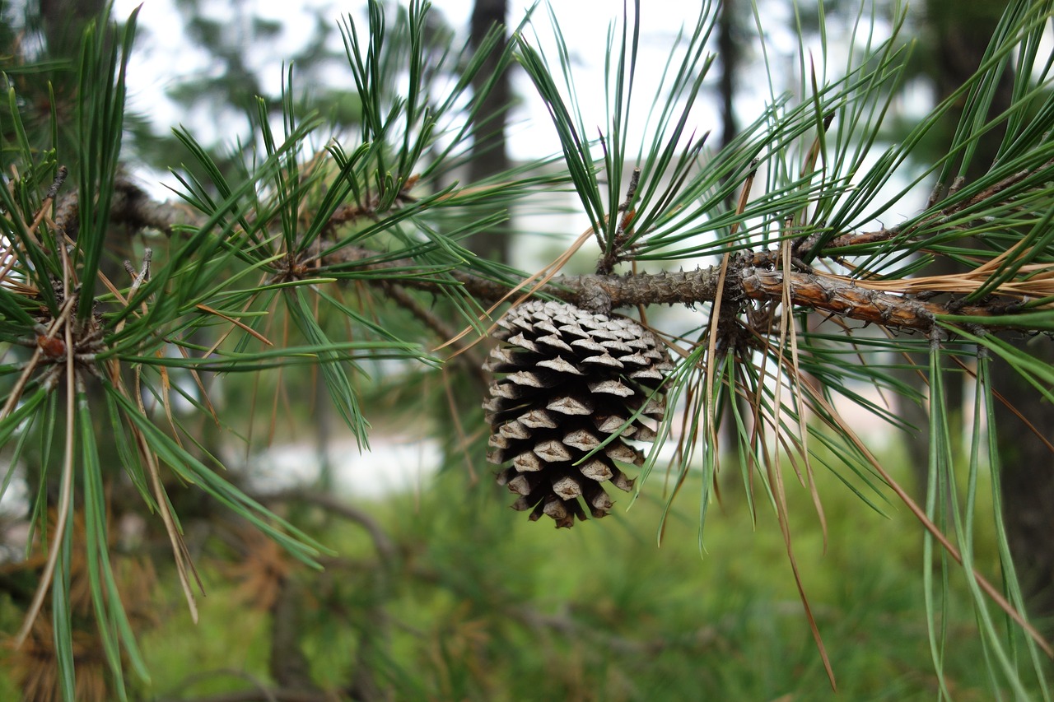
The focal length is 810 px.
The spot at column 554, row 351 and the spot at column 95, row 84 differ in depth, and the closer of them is the spot at column 95, row 84.
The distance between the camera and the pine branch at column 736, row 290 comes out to 0.20m.
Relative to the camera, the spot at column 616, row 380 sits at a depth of 0.20m.
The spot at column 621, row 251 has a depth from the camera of 0.22m.
